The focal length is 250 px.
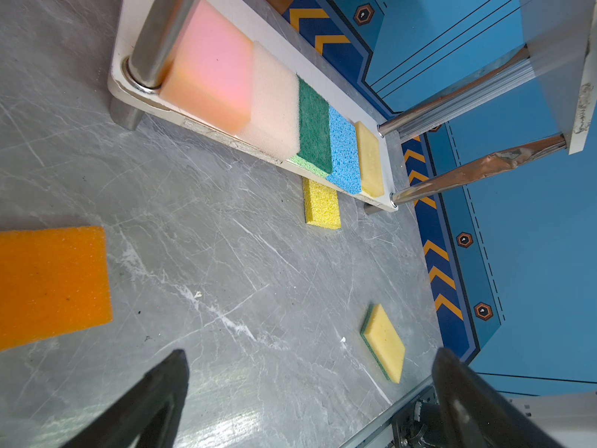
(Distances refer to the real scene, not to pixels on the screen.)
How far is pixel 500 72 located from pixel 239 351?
573 mm

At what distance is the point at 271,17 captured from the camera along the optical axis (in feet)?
1.582

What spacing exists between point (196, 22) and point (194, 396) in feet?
1.029

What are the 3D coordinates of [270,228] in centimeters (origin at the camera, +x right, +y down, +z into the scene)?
(-3.9, 0.6, 35.2)

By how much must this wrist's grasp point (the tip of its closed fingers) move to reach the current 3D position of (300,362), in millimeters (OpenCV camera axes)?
(-1, 121, 239)

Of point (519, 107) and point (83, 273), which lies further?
point (519, 107)

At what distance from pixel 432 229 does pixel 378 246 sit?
1.229 ft

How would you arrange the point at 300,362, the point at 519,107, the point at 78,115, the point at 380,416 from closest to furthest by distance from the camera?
the point at 78,115 < the point at 300,362 < the point at 380,416 < the point at 519,107

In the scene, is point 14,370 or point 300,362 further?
point 300,362

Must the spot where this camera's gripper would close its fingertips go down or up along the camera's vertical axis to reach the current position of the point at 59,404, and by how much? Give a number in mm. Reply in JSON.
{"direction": "down", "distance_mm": 67}

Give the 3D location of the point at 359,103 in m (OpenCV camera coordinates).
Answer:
(0.174, -0.320, 0.699)

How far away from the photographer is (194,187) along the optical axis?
289 millimetres

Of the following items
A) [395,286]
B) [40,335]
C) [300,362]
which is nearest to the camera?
[40,335]

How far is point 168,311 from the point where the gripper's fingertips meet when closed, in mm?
195

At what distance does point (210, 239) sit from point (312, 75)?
29.6cm

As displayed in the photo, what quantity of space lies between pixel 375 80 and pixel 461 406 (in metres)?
0.811

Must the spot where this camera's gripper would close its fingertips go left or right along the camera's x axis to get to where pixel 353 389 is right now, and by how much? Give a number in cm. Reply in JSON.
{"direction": "right", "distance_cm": 8.3}

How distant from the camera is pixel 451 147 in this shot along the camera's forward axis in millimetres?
821

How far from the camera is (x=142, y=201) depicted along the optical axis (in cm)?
24.9

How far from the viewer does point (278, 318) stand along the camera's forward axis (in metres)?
0.325

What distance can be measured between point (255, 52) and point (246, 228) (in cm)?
18.8

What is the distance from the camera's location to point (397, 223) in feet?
2.214

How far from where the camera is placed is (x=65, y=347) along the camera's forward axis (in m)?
0.194

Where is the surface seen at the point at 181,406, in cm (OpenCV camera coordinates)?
(-4.1, 6.1, 9.3)

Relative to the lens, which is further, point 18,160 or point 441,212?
point 441,212

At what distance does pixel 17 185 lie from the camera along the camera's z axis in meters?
0.196

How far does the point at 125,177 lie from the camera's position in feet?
0.801
